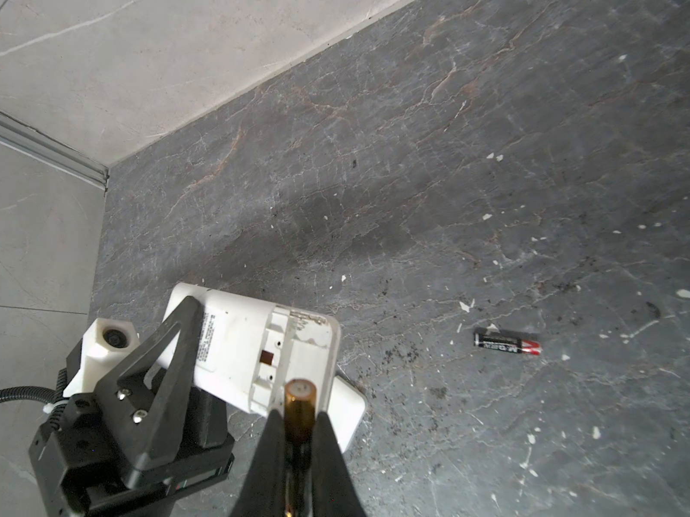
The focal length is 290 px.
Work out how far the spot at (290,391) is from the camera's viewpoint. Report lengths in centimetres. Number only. 8.1
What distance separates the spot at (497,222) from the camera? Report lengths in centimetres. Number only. 27.0
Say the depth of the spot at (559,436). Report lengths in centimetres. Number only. 22.6
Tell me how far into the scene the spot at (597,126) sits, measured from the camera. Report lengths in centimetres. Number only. 26.4
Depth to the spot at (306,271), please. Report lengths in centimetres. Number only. 32.1
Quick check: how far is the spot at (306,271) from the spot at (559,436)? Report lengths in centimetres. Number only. 23.7
